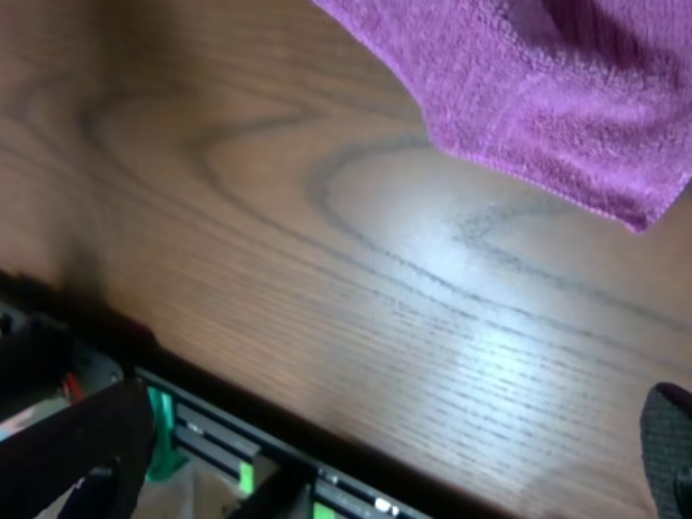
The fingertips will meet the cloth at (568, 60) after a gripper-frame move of 6 cm right, 5 cm up and 12 cm forward.
